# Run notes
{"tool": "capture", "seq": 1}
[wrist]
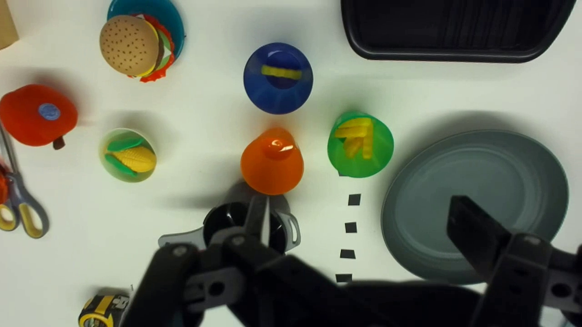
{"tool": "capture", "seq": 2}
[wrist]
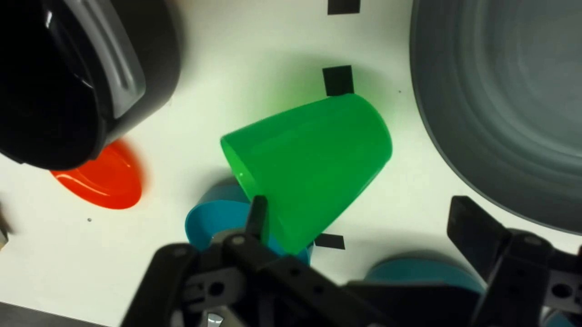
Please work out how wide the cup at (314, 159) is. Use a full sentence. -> The real-world width of the cup at (314, 159) is close to 6.3 cm.
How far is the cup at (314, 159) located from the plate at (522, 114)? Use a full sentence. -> The actual distance between the cup at (314, 159) and the plate at (522, 114) is close to 12.9 cm.
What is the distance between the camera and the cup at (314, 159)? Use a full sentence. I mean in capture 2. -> The distance between the lens and the cup at (314, 159) is 16.3 cm.
